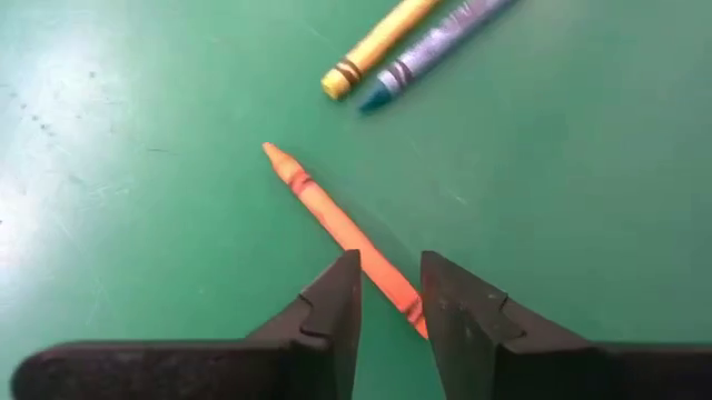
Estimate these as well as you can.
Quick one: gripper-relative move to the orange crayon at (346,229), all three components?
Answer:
15 millimeters left, 4 millimeters up and 19 millimeters forward, gripper frame.
